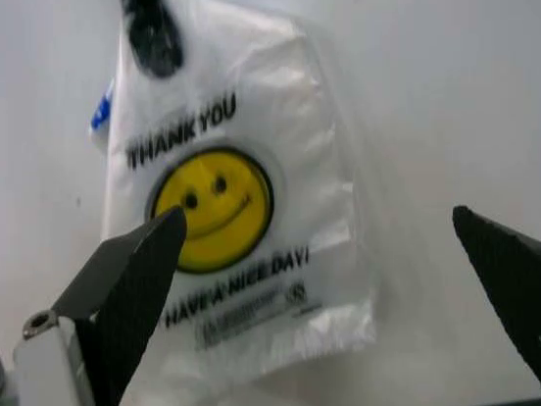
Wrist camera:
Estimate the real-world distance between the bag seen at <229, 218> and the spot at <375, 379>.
26.1 centimeters
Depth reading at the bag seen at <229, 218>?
38.4 centimeters
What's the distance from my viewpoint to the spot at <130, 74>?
37.7 centimeters
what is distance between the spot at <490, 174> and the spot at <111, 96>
46.2 centimeters
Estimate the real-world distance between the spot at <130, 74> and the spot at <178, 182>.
10.9 centimeters
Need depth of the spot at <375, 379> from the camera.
42.8 centimeters
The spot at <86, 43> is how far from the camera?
42.2 centimeters
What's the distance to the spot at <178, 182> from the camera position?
38.2 centimeters
